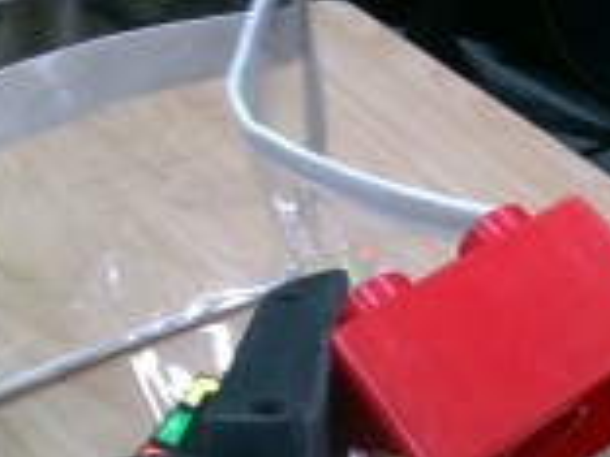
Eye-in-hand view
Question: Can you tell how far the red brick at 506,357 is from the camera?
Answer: The camera is 8.2 cm from the red brick at 506,357.

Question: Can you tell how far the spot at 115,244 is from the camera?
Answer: The camera is 48.6 cm from the spot at 115,244.

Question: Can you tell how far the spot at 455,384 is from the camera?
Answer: The camera is 8.1 cm from the spot at 455,384.

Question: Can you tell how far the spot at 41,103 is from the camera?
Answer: The camera is 31.3 cm from the spot at 41,103.

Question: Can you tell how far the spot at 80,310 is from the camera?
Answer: The camera is 44.5 cm from the spot at 80,310.

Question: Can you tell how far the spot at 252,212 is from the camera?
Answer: The camera is 50.7 cm from the spot at 252,212.

